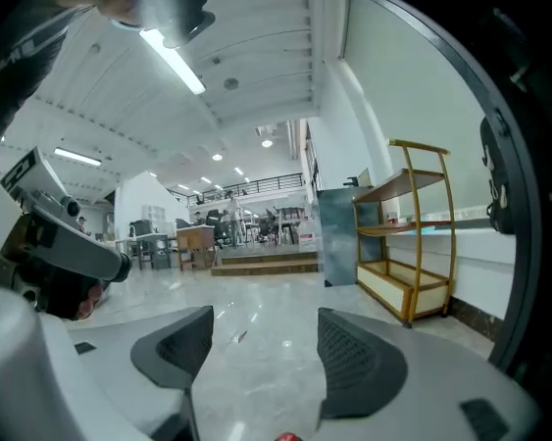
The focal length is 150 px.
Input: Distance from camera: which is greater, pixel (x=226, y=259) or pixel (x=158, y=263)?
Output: Pixel (x=158, y=263).
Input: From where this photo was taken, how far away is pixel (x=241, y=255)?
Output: Around 2.30 metres.
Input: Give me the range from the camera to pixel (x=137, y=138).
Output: Around 2.25 metres.
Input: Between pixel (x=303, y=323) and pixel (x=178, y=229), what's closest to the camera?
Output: Pixel (x=303, y=323).
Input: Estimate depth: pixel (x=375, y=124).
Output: Around 1.20 metres.
